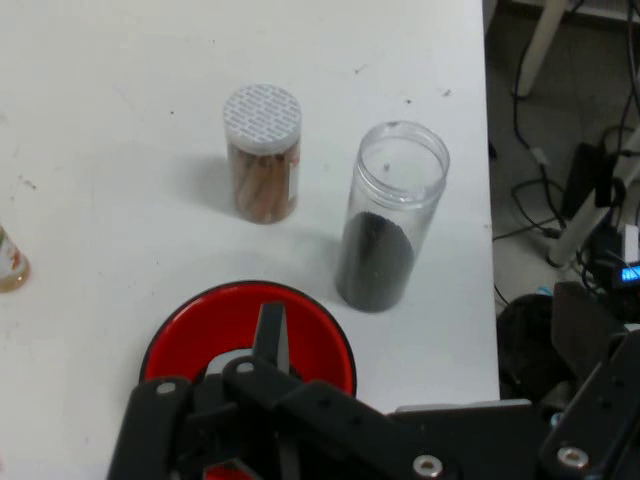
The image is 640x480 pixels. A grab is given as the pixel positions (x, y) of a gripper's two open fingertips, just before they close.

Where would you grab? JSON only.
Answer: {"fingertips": [[338, 169], [455, 202]]}

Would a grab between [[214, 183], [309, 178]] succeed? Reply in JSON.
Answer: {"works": false, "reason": "slips"}

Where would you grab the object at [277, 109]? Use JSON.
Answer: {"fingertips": [[212, 137], [311, 137]]}

